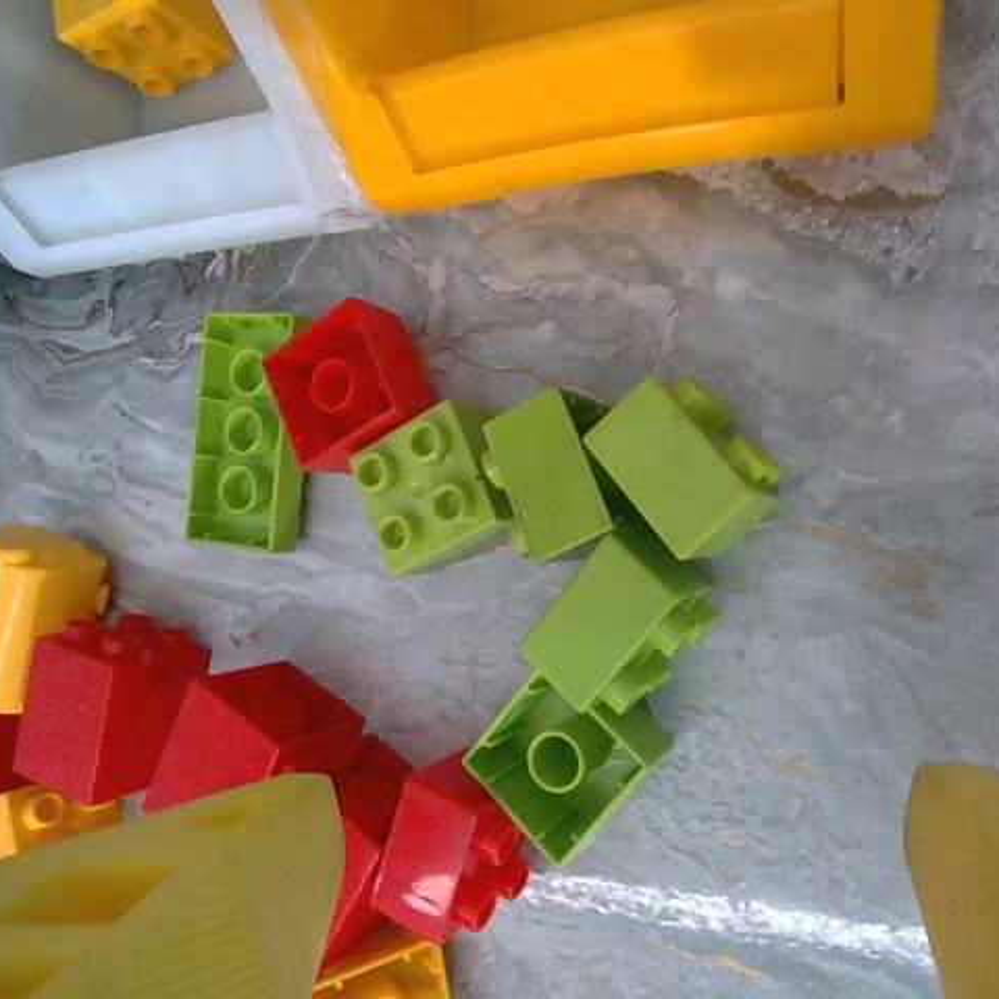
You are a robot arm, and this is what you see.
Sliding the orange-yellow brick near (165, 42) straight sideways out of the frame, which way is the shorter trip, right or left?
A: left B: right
A
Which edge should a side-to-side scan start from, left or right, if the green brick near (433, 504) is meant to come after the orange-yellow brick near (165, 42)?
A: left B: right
A
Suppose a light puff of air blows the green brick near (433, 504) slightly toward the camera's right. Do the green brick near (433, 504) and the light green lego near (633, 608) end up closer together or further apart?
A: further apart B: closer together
B
